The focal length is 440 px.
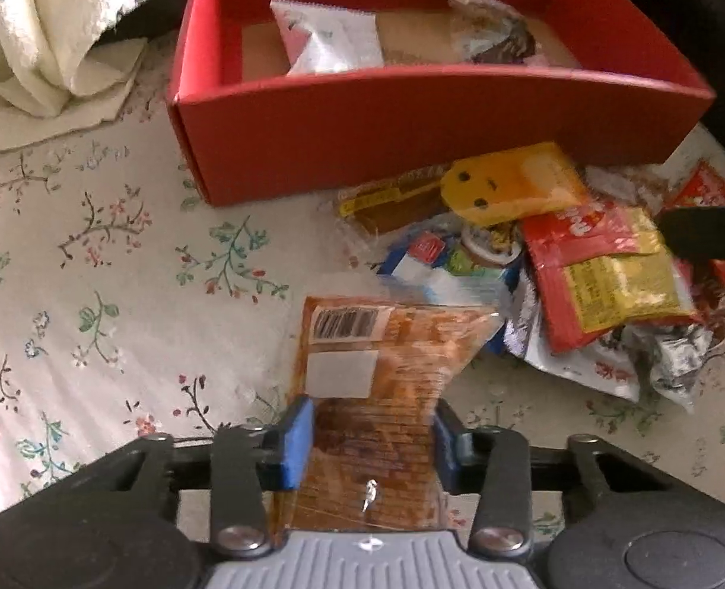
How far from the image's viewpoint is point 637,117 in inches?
7.88

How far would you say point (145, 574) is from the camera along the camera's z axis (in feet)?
0.153

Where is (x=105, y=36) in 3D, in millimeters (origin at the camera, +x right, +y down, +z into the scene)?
(-180, -181, 231)

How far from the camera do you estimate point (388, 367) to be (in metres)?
0.142

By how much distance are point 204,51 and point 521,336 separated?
0.203 m

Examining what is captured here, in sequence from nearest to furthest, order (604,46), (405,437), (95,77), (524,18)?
(405,437) → (95,77) → (604,46) → (524,18)

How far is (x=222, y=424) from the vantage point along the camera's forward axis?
0.169 m

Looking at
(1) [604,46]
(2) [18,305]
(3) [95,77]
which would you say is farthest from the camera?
(1) [604,46]

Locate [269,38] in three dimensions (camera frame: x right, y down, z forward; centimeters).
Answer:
(-6.4, -17.5, 26.1)

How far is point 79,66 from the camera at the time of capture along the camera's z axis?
0.640ft

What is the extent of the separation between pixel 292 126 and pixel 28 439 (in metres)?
0.184

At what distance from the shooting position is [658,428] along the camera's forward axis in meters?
0.188

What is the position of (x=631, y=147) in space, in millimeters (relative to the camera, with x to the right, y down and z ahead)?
(168, -93, 228)

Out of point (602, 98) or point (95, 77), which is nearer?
point (602, 98)

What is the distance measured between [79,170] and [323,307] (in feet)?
0.571

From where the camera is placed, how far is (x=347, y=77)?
0.499 ft

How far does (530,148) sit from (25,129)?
12.15 inches

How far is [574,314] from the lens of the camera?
0.174 metres

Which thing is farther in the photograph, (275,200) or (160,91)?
(160,91)

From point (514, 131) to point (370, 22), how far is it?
14.2cm

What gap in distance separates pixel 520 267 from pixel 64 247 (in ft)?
0.738

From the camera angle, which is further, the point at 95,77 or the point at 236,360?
the point at 95,77

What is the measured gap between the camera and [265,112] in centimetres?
15.8
